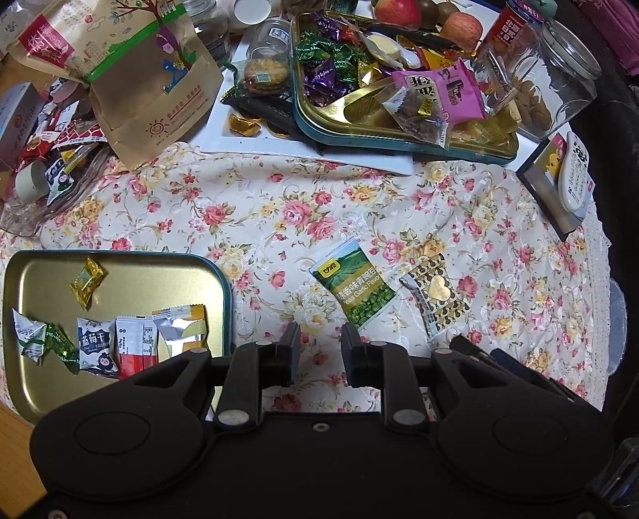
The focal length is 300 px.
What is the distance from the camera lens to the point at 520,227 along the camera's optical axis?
32.0 centimetres

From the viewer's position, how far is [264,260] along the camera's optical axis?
0.281 metres

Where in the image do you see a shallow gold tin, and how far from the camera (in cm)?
(159, 279), 26.1 cm

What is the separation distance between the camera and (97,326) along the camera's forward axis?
0.742ft

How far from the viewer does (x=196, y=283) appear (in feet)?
0.872

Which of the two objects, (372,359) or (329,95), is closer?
(372,359)

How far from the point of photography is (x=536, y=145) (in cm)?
37.1

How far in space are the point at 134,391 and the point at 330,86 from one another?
278 mm

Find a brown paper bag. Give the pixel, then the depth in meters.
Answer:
[151, 80], 0.222 meters

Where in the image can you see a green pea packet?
[354,289]

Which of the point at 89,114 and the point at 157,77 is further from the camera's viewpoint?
the point at 89,114

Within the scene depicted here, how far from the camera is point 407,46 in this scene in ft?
0.920

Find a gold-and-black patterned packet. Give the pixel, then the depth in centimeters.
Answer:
(435, 293), 27.4 centimeters

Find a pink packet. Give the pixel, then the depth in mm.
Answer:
(443, 92), 264 mm

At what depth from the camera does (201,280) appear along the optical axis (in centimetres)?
26.7

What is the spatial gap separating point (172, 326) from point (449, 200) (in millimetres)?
312

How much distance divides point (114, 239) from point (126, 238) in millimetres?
15

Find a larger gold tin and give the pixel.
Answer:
[399,144]

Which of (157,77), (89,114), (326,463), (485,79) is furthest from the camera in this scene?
(485,79)

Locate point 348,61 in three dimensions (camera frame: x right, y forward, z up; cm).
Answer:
(2.7, 25.4, 20.2)

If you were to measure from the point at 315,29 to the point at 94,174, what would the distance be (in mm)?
298

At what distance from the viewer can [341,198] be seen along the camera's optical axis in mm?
304

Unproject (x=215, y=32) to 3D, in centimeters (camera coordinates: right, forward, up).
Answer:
(-13.1, 26.7, 27.6)
